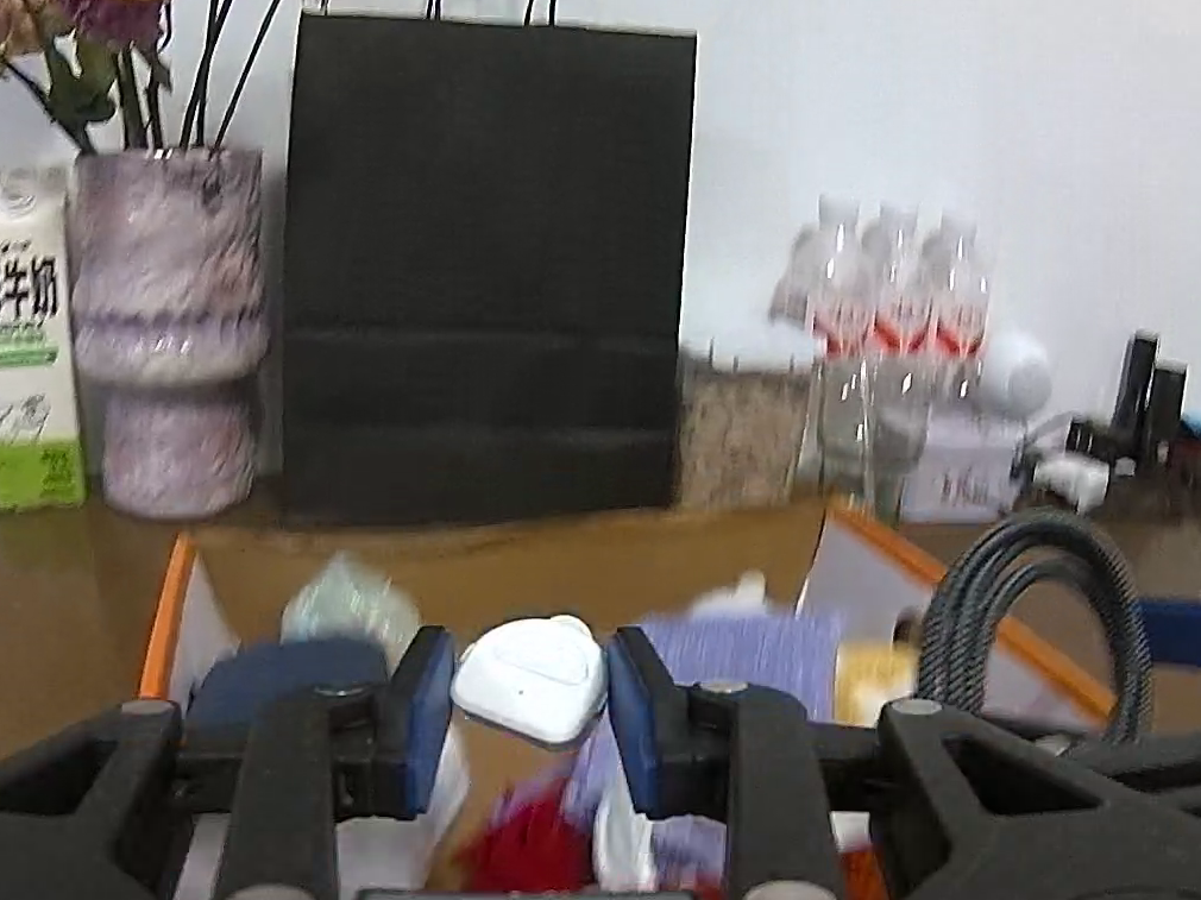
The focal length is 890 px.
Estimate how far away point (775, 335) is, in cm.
61.0
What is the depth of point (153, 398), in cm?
52.9
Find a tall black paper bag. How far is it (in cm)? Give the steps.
Position in the image: (484, 206)
Edge pixels: (284, 265), (680, 286)
Size in the image = √((680 - 284)² + (286 - 265)²) = 397 px
Actual size ≈ 24.7 cm
Distance from the camera = focal length × actual size / size in the image = 890 × 24.7 / 397 = 55.4 cm
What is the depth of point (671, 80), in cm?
51.5
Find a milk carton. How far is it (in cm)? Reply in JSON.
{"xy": [16, 227], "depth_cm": 49.4}
